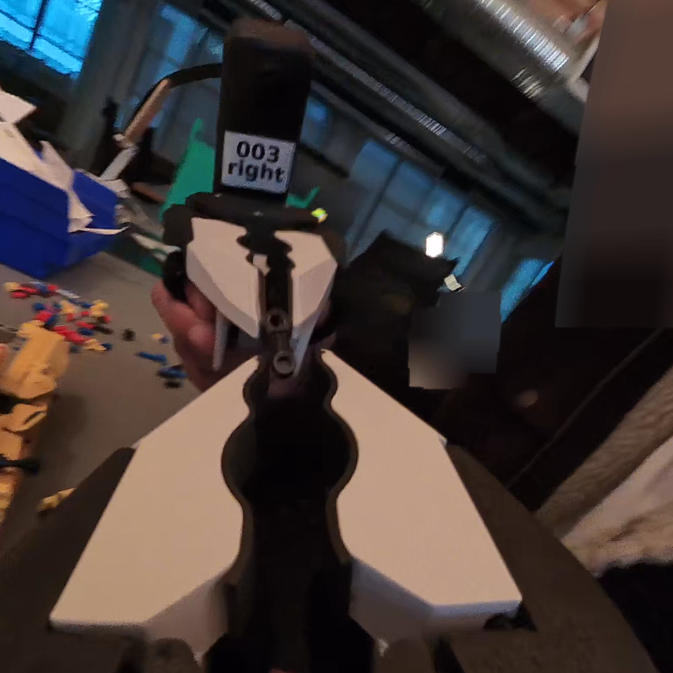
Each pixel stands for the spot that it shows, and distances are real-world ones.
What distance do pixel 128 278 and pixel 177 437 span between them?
66.4 cm

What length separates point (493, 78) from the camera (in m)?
5.109

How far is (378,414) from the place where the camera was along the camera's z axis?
0.104 meters

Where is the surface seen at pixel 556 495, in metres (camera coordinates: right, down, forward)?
(0.131, 0.098, 0.280)

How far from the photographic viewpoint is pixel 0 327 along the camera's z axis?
0.272m

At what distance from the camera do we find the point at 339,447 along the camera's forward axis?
10.3 cm

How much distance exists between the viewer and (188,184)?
1.419 m

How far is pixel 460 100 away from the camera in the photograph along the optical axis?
17.763 feet

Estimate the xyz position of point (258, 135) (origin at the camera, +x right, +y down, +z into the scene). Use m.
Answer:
(-0.044, -0.105, 0.266)

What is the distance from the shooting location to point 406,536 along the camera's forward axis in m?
0.073

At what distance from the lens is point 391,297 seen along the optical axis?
1.437m

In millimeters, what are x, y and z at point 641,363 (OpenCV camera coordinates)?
(168, 19, 275)

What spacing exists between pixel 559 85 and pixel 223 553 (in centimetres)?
435.9

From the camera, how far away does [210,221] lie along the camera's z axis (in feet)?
0.751

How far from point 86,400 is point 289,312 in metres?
0.244
